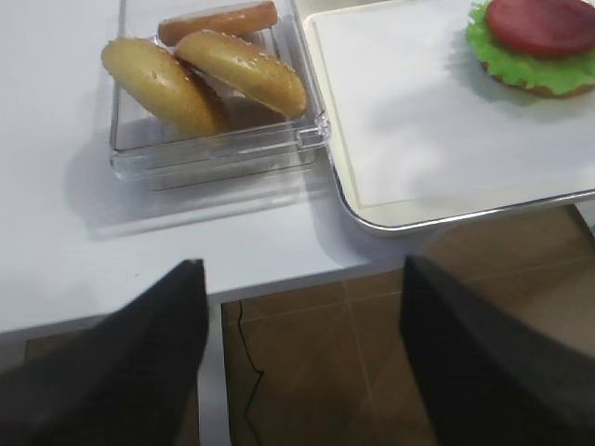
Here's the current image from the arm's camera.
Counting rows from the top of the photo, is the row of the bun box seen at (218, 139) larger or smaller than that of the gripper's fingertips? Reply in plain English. The row number is smaller for the bun box seen at (218, 139).
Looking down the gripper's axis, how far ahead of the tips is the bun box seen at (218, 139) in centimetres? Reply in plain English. Looking down the gripper's axis, the fingertips are behind the bun box seen at (218, 139) by 17.5 cm.
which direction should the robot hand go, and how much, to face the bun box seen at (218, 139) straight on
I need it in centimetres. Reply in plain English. Depth aside, aligning with the bun box seen at (218, 139) needs a move of 4.9 cm to the left and 0.3 cm up.
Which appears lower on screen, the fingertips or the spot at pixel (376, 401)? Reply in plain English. In the shot, the spot at pixel (376, 401) appears lower than the fingertips.
